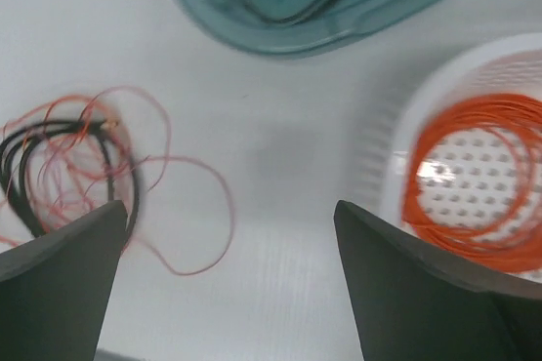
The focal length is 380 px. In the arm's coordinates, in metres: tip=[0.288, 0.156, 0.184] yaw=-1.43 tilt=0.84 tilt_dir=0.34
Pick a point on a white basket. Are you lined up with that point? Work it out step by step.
White basket: pixel (397, 140)
Going straight down, the gripper lands at: (273, 177)
Gap right in the picture ≈ 0.079 m
Gap up in the picture ≈ 0.030 m
Picture right, in the arm's axes = (cos(yaw), sin(yaw)) = (cos(-1.43), sin(-1.43)) = (0.140, -0.990)
Picture up, in the arm's axes = (-sin(yaw), cos(yaw)) = (0.990, 0.140)
Move = gap right × picture right + gap up × picture up = 0.079 × (0.140, -0.990) + 0.030 × (0.990, 0.140) = (0.041, -0.074) m
Target = tip + move = (0.288, 0.156) + (0.041, -0.074) = (0.329, 0.082) m
Length of the move = √(0.041² + (-0.074)²) = 0.085 m
Lined up (within 0.02 m)? 0.085 ≥ 0.02, so no
